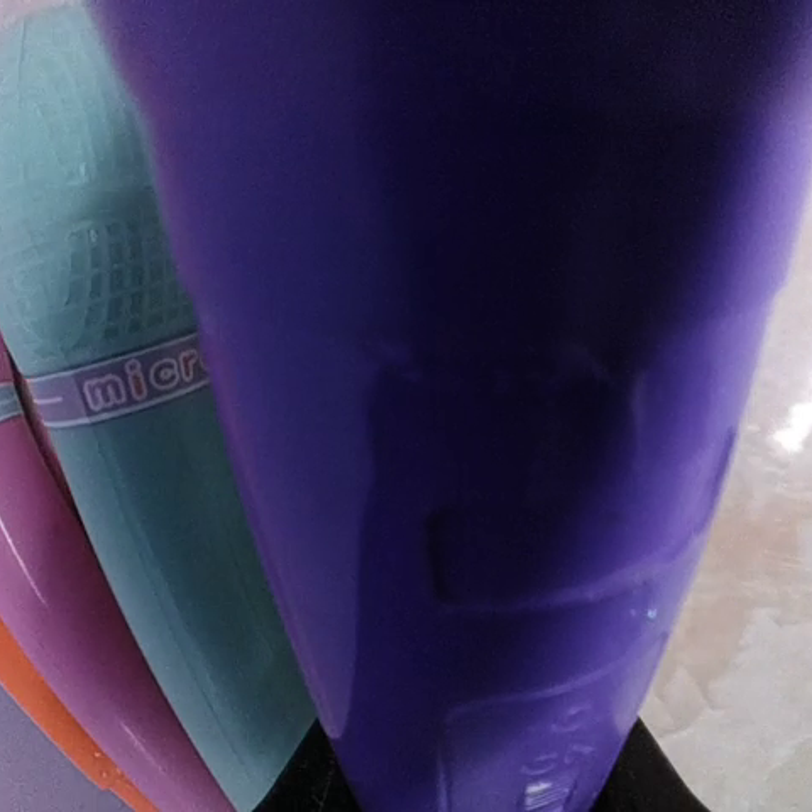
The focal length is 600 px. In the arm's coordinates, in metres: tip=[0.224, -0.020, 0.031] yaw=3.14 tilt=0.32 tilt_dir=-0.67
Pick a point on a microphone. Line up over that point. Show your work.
Microphone: at (93, 308)
Where the gripper would land: (502, 622)
Gap right in the image ~ -0.056 m
Gap up in the image ~ 0.069 m
Image right, in the arm's axes = (cos(yaw), sin(yaw)) = (cos(3.14), sin(3.14)) = (-1.000, 0.002)
Image up, in the arm's axes = (-sin(yaw), cos(yaw)) = (-0.002, -1.000)
Move = gap right * image right + gap up * image up = -0.056 * (-1.000, 0.002) + 0.069 * (-0.002, -1.000) = (0.056, -0.069) m
Goal = tip + move = (0.224, -0.020) + (0.056, -0.069) = (0.280, -0.089) m
Distance to move = sqrt(0.056**2 + (-0.069)**2) = 0.089 m
Lined up already (within 0.02 m)? 0.089 >= 0.02, so no
